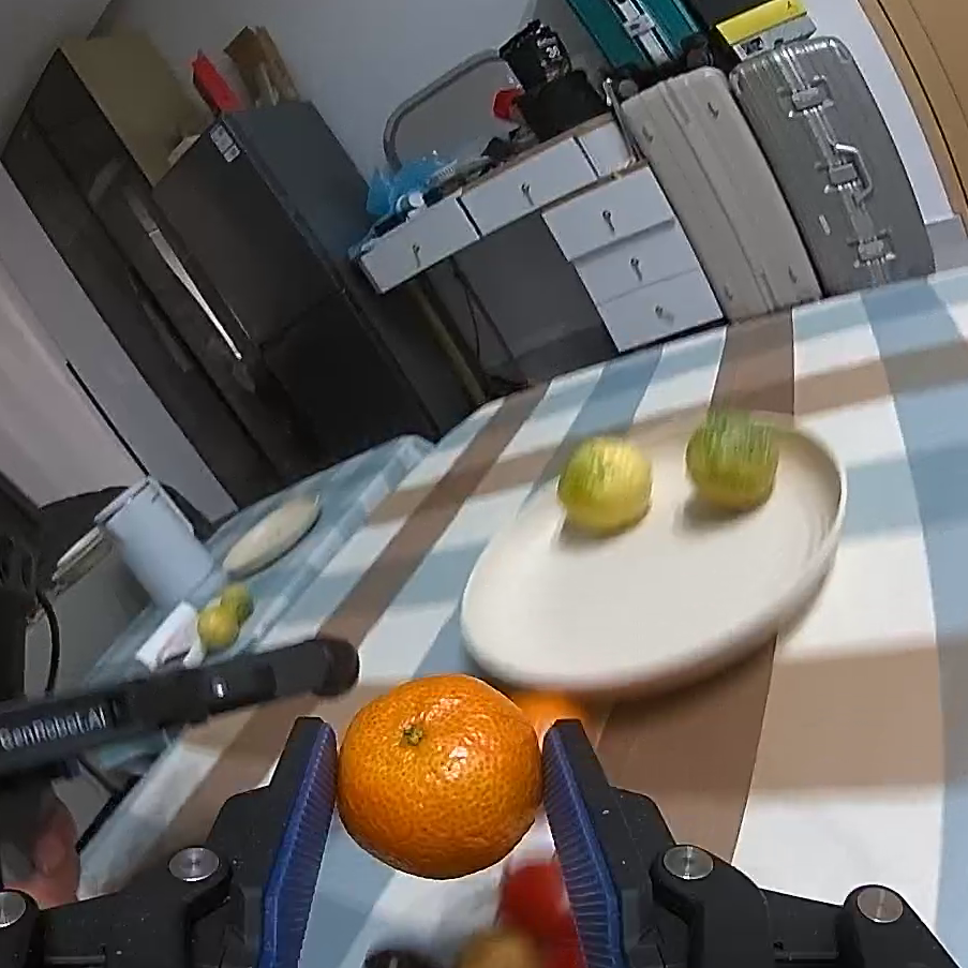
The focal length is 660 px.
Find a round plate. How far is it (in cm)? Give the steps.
Pixel: (284, 526)
Opposite edges: (229, 572), (318, 498)
Span in pixels = √((318 - 229)² + (572 - 498)²) = 116 px
Actual span ≈ 20.7 cm
Distance = focal length · actual span / span in pixels = 660 · 20.7 / 116 = 117.8 cm
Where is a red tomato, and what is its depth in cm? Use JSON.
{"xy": [534, 898], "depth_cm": 18.0}
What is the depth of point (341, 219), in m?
2.245
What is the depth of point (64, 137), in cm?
226.1
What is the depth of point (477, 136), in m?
2.063
